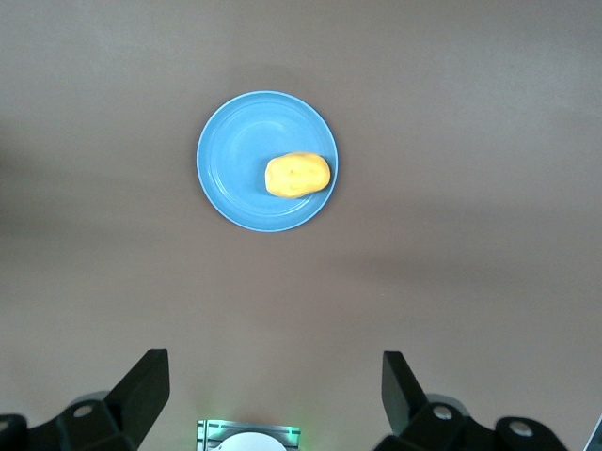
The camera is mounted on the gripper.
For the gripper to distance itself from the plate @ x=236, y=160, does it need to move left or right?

right

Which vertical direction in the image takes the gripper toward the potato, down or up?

up

